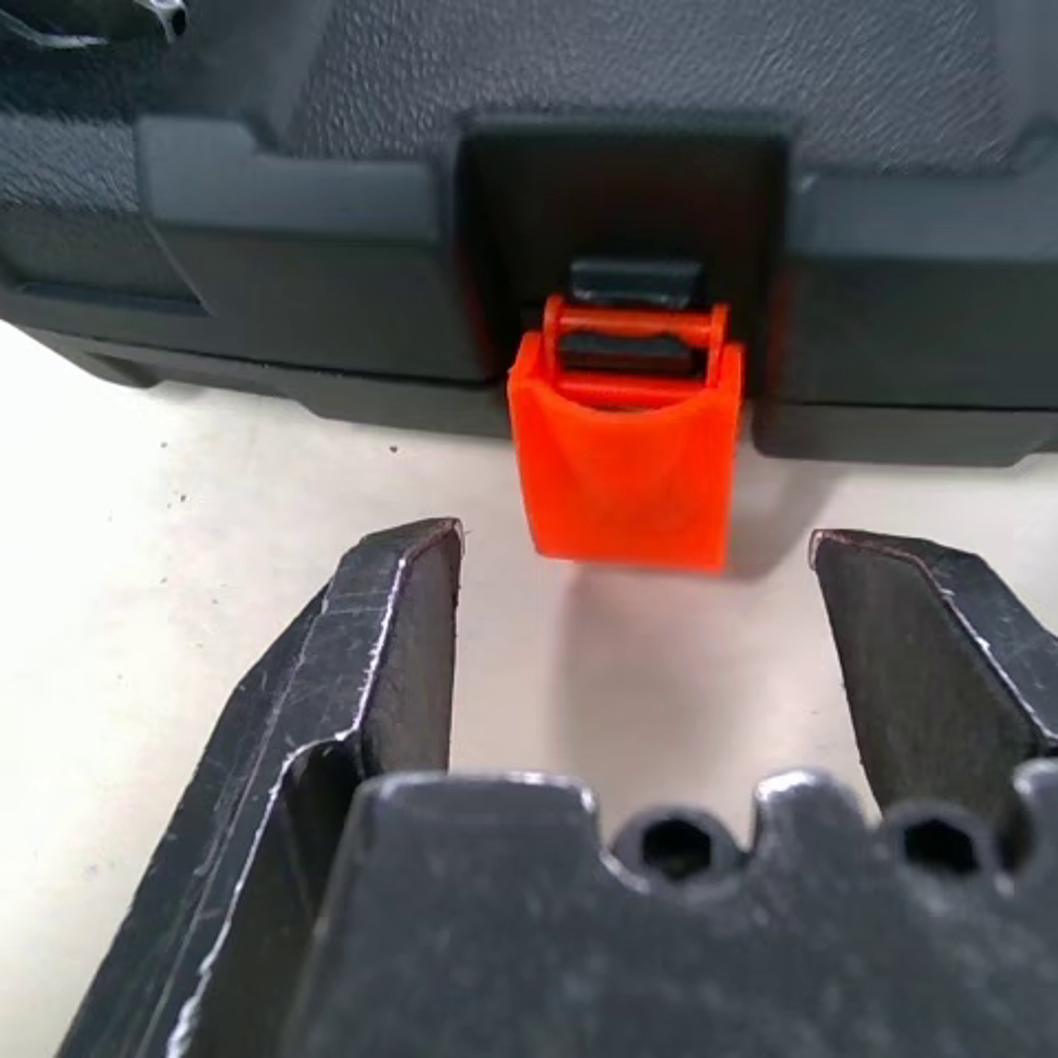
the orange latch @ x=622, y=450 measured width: 1.0 in.
